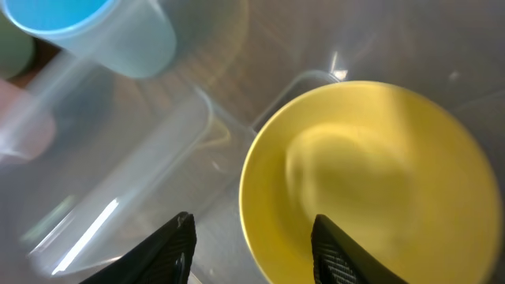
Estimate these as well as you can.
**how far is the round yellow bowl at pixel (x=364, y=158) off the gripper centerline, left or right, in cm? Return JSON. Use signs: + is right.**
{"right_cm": 7.2}

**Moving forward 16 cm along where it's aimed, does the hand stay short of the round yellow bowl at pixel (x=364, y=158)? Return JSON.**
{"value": false}

